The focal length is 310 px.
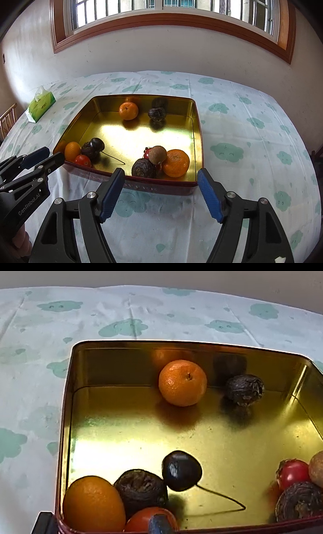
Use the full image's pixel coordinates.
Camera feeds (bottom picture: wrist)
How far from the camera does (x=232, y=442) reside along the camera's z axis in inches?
10.03

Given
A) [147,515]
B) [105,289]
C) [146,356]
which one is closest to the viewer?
[147,515]

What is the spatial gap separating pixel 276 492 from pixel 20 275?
2.056ft

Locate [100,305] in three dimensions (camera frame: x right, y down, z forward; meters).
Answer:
(-0.086, -0.146, 0.442)

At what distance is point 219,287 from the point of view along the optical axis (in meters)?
0.66

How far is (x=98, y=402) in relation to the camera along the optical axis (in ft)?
0.88

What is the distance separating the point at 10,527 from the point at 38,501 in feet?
0.09

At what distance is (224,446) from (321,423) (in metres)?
0.12

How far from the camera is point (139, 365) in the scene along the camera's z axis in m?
0.28

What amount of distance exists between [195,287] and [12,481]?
1.915ft

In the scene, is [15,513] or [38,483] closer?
[15,513]

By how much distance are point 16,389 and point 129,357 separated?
0.11m

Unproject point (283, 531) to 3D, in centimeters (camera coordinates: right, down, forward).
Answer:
(6.8, 6.4, 14.5)

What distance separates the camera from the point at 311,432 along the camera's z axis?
0.28 metres

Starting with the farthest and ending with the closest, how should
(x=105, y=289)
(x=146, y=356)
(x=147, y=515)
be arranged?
(x=105, y=289) > (x=146, y=356) > (x=147, y=515)

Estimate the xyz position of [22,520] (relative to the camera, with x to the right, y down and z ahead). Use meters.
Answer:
(-0.086, 0.074, 0.171)

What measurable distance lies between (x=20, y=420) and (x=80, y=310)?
237 millimetres

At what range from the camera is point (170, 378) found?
26.0cm

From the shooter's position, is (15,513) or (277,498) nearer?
(15,513)

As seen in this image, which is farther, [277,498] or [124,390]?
[124,390]

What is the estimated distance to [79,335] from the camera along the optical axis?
0.37m

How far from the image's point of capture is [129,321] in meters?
0.41

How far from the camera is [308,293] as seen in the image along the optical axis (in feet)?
2.22
